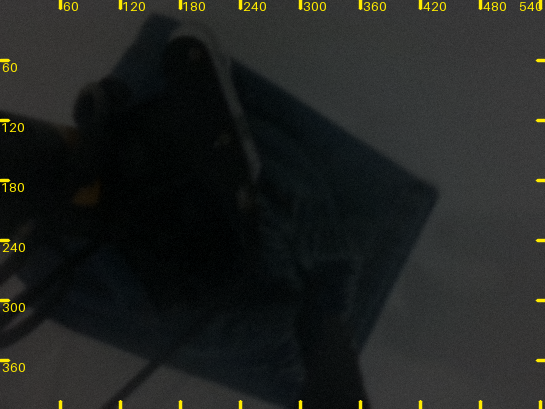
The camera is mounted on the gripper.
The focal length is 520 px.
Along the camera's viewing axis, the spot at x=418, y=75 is 39.1cm out.
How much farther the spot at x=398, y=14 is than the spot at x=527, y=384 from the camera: 5.3cm.
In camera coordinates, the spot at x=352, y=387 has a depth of 9.1cm.
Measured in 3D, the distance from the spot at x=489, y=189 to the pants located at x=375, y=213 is 8.0cm.
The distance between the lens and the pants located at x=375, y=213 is 37.9cm.
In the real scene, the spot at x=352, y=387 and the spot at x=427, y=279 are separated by 29.6cm, point to point.
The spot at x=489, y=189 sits 36.9cm from the camera.
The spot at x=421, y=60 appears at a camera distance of 39.2cm.
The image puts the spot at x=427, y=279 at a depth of 37.0cm.
